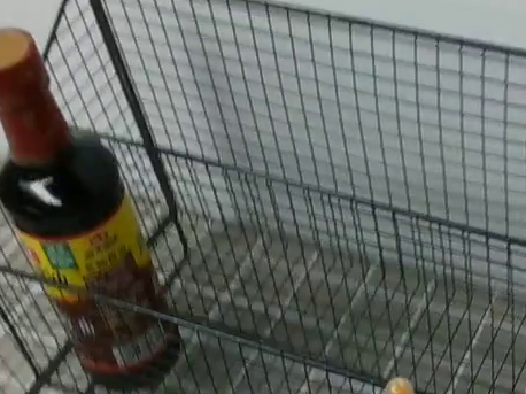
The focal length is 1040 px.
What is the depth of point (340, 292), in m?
0.778
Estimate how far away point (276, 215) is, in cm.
74.8
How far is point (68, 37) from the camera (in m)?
0.708
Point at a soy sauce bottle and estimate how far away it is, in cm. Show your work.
Location: (60, 187)
Endpoints: (17, 233), (122, 183)
Apparent size = √((122 - 17)² + (233 - 183)²) = 116 px
Real size ≈ 6.4 cm
Distance = focal length × real size / apparent size = 1040 × 6.4 / 116 = 57.4 cm
